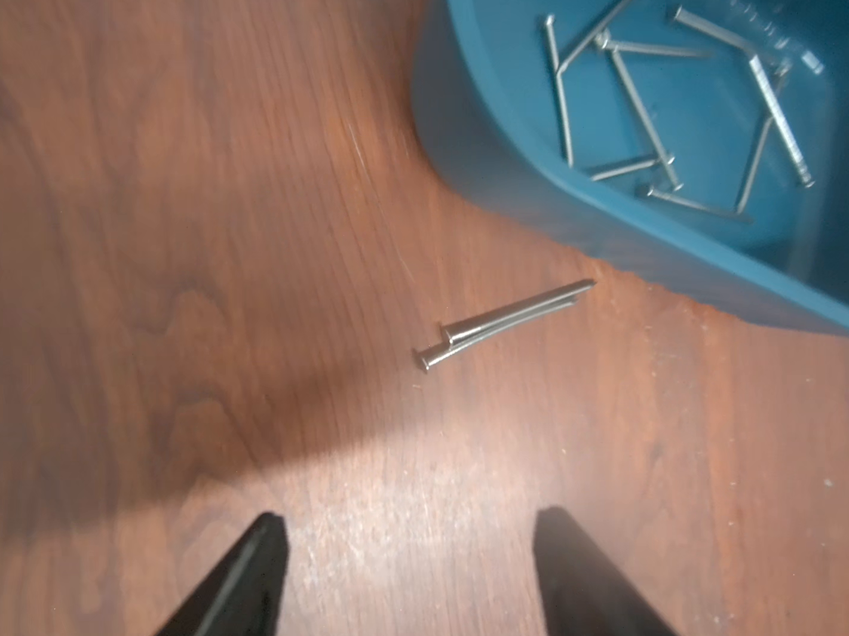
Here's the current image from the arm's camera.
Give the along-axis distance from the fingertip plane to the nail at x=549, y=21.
Roughly 5.2in.
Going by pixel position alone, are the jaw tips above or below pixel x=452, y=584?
The jaw tips appear above pixel x=452, y=584 in the photo.
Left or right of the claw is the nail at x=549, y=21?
Right, no doubt.
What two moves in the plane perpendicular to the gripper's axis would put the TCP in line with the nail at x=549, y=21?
The gripper should go 2.2in to the right and 4.2in up.
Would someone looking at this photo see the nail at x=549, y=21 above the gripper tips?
Yes.
